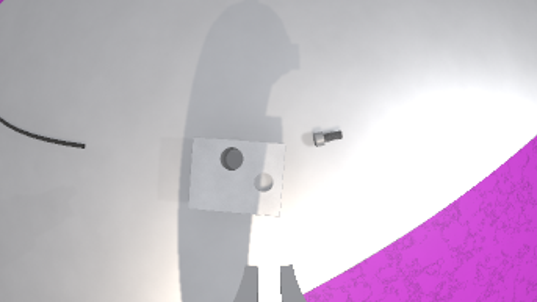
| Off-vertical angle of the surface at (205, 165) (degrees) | 90 |
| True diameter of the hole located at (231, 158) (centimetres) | 2.3 |
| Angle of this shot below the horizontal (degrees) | 88 |
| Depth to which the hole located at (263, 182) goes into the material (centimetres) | 0.7 |
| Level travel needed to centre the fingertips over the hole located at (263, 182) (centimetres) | 2.7 |
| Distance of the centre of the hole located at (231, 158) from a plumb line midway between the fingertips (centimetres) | 6.0 |
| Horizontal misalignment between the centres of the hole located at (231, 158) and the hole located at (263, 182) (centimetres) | 3.9 |
